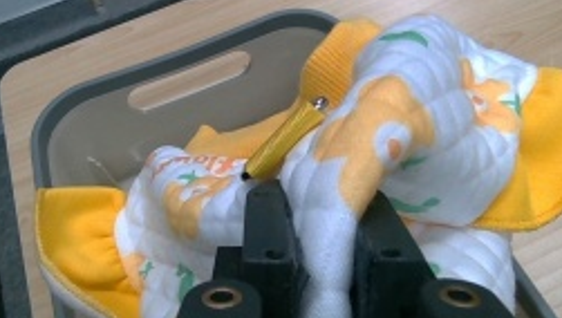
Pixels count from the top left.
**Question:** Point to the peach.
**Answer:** Peach not found.

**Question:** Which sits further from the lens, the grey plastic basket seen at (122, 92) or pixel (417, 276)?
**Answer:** grey plastic basket seen at (122, 92)

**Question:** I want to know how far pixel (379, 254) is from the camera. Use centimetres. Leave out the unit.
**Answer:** 7.9

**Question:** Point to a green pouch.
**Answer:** No green pouch in view.

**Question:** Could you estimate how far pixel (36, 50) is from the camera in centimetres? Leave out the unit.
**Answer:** 135.1

